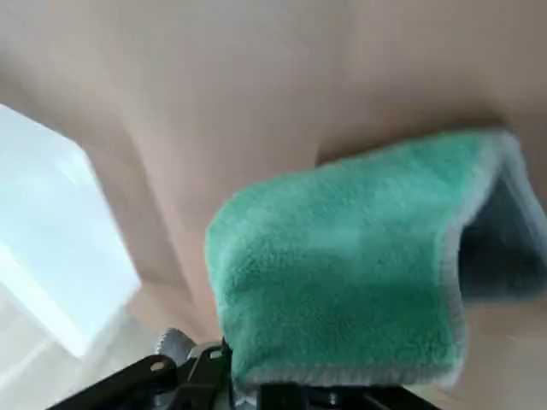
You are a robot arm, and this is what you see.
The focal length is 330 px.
From this vantage point, how far off is the grey underside? Answer in centimeters. Tell me briefly. Answer: Close to 11.6 centimeters.
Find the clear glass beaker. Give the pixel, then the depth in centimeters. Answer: I can't spot any clear glass beaker.
